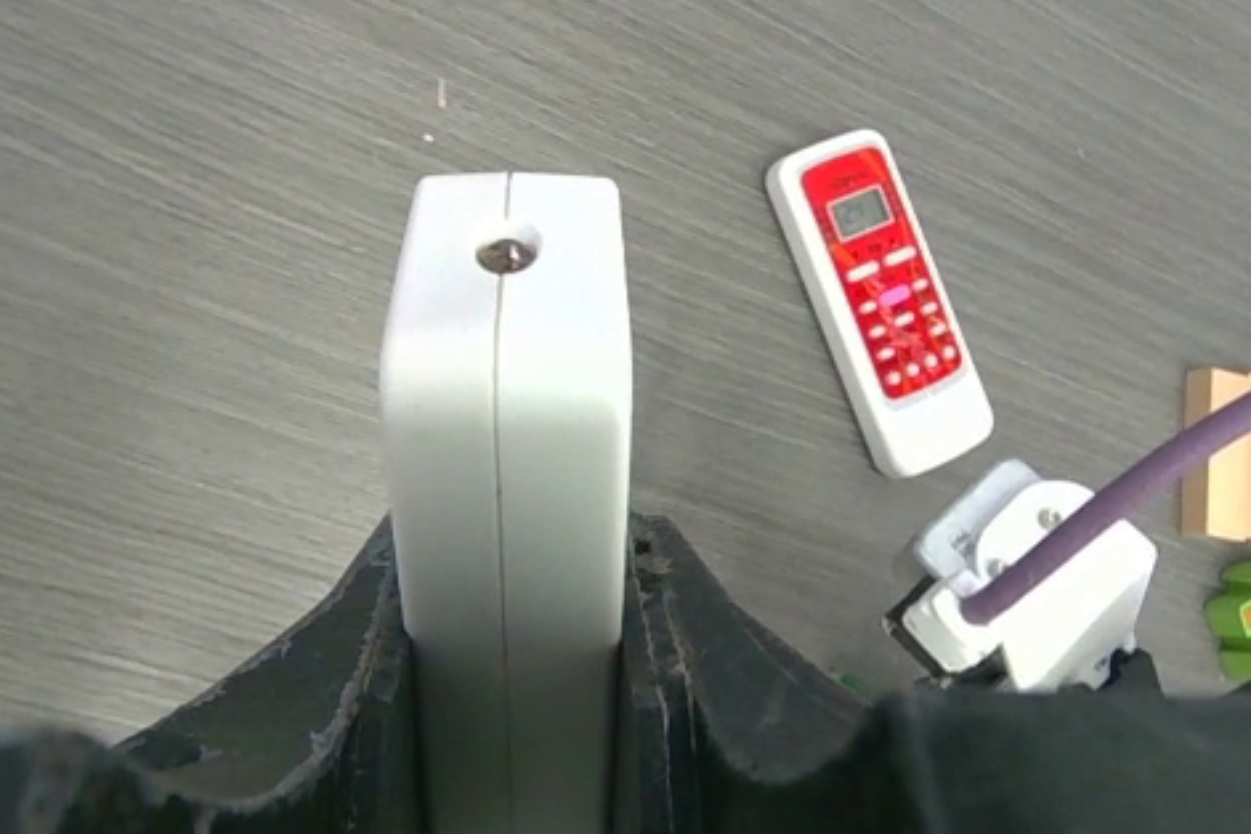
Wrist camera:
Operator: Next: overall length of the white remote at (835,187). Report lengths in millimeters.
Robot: Estimated 133 mm.
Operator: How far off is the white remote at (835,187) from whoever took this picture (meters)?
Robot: Maybe 0.442 m.
